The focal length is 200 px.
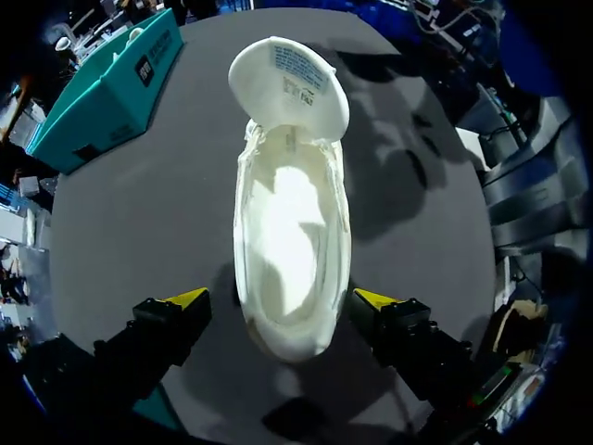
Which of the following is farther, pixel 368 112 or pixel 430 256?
pixel 368 112

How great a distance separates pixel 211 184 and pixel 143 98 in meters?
0.224

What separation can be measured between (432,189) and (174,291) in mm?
376

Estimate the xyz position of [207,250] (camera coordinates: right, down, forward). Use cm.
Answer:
(-9.4, 3.2, 20.7)

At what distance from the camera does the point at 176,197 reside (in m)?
0.218

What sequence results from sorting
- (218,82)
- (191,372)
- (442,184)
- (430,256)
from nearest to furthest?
(191,372)
(430,256)
(442,184)
(218,82)

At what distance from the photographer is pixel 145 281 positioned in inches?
7.60

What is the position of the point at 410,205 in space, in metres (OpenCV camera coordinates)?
(0.161, -0.023, 0.228)

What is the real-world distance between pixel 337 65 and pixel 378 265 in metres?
0.369

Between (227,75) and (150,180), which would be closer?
(150,180)

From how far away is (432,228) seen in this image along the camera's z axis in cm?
22.2

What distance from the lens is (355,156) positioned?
0.239 metres

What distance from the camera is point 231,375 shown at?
175 mm

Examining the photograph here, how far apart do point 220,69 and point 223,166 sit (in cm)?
23.3

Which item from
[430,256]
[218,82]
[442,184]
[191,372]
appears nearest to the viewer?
[191,372]

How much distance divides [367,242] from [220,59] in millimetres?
437

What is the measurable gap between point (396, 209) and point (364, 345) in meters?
0.175

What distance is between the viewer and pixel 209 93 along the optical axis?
0.849 feet

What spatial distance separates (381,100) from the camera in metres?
0.269

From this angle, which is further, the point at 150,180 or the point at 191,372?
the point at 150,180

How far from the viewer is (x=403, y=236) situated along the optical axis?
0.218 m

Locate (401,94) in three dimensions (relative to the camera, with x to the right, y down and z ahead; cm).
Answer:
(22.0, -25.3, 28.0)

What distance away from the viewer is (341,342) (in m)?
0.190
